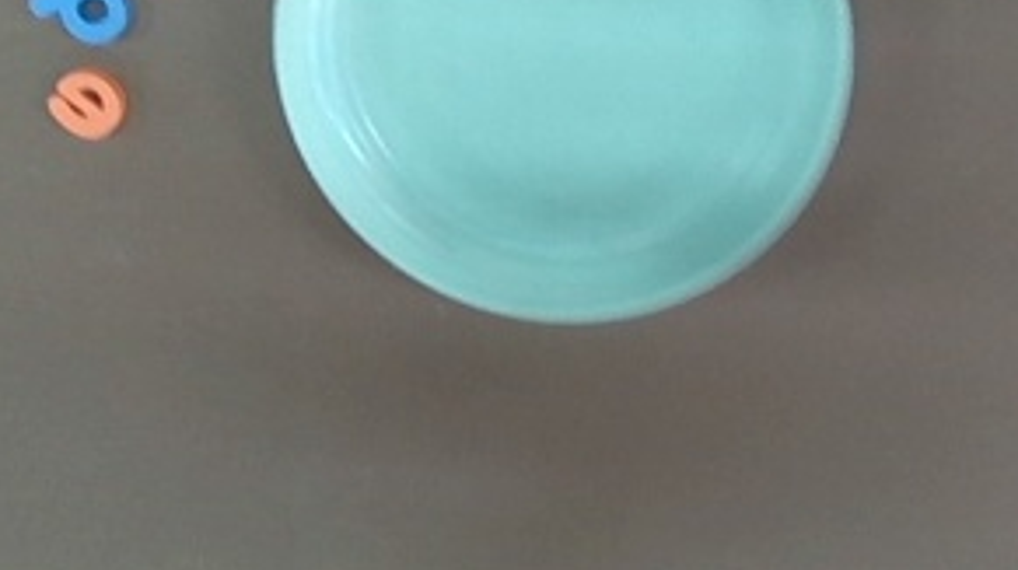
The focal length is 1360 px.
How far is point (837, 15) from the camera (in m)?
0.46
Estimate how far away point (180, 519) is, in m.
0.57
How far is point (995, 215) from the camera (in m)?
0.51
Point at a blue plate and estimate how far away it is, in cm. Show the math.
Location: (568, 22)
Edge pixels: (278, 41), (851, 41)
Apparent size = 851 - 278 = 573 px
Actual size ~ 19.8 cm
Depth = focal length * actual size / apparent size = 1360 * 19.8 / 573 = 47.0 cm
